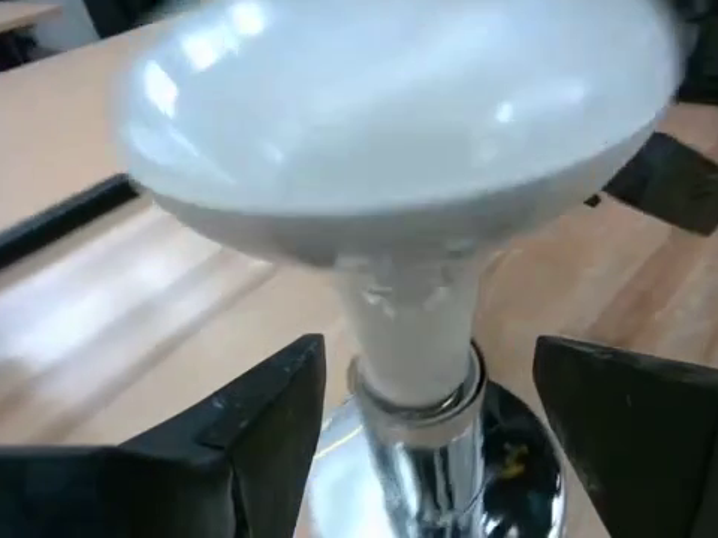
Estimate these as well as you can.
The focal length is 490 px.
The camera is separated from pixel [211, 441] by 0.061 metres.
The range from the camera to pixel [633, 211] is 0.337 metres.
The additional distance from the camera to pixel [608, 443], beyond pixel [9, 477], is 0.041 metres.
Of pixel [2, 260] and pixel [623, 183], the one sitting further away is pixel [2, 260].
